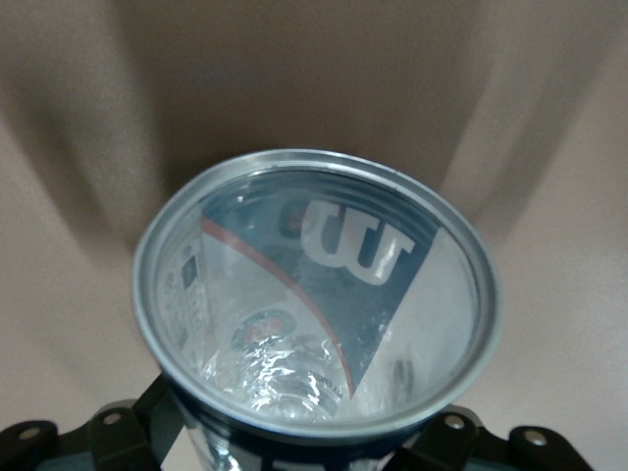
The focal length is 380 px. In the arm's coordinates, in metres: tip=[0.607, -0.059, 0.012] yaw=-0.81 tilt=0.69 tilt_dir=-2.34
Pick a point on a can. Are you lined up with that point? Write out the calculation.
Can: pixel (317, 294)
Where the gripper would land, going straight down: (293, 365)
Gap right in the image ~ 0.012 m
Gap up in the image ~ 0.037 m
Image right, in the arm's axes = (cos(yaw), sin(yaw)) = (cos(-0.81), sin(-0.81)) = (0.689, -0.724)
Image up, in the arm's axes = (-sin(yaw), cos(yaw)) = (0.724, 0.689)
Move = gap right * image right + gap up * image up = 0.012 * (0.689, -0.724) + 0.037 * (0.724, 0.689) = (0.035, 0.017) m
Target = tip + move = (0.607, -0.059) + (0.035, 0.017) = (0.642, -0.042) m
Distance to move = sqrt(0.035**2 + 0.017**2) = 0.039 m
Lined up (within 0.02 m)? 0.039 >= 0.02, so no
